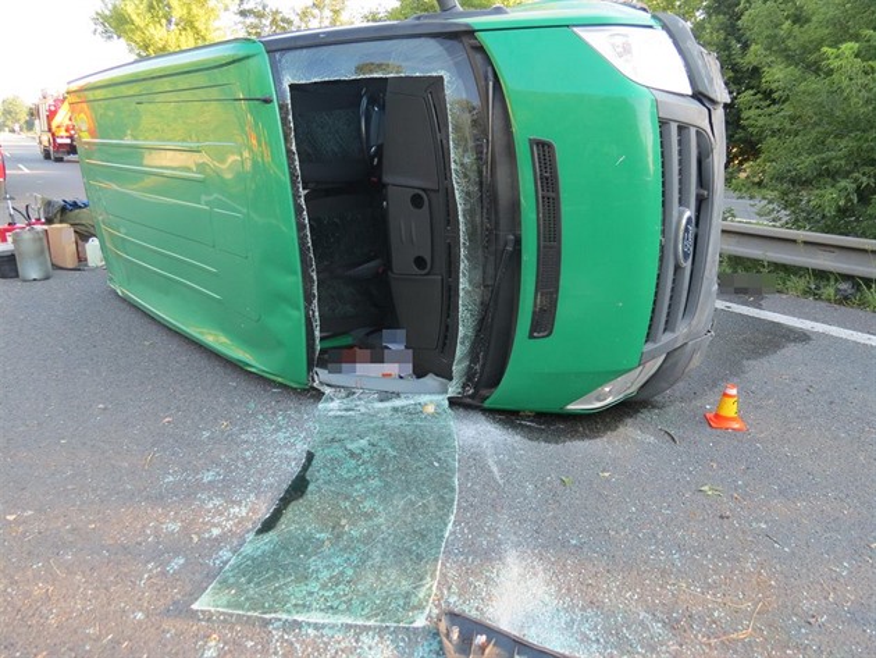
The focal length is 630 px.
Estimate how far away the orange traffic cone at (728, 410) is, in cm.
311.1
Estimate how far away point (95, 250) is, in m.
6.480
